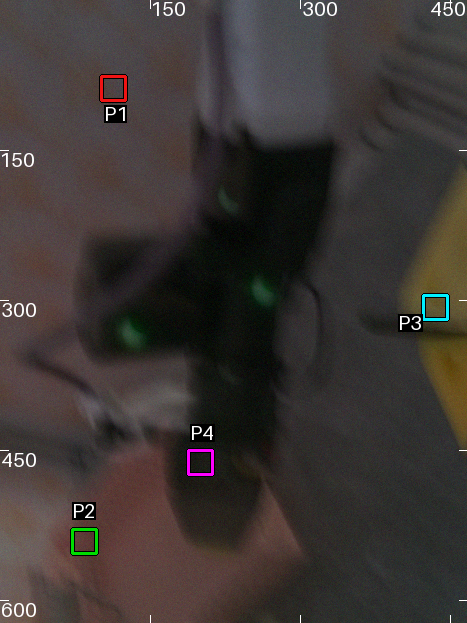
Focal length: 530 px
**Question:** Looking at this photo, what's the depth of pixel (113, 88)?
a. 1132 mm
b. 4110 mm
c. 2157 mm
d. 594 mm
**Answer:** d

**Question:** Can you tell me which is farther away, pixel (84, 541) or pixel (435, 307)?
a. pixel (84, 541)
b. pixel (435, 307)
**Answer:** a

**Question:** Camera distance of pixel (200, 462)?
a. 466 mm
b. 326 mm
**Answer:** b

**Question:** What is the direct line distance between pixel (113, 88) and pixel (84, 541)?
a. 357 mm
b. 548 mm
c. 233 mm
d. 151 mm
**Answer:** b

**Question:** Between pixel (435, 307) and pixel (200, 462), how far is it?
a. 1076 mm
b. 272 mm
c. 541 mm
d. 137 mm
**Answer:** b

